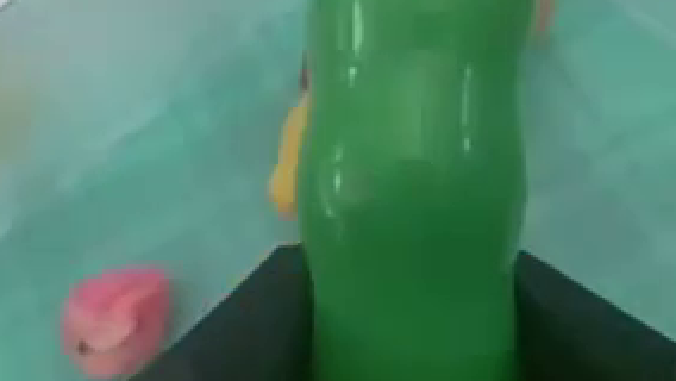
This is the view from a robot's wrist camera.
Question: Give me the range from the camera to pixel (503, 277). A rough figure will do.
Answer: 9 centimeters

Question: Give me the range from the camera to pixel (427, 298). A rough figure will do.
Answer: 9 centimeters

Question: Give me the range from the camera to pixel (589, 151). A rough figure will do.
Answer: 23 centimeters

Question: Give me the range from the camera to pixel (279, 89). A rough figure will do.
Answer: 25 centimeters

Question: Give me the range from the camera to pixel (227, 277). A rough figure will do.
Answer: 23 centimeters

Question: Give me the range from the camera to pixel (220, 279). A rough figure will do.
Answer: 23 centimeters

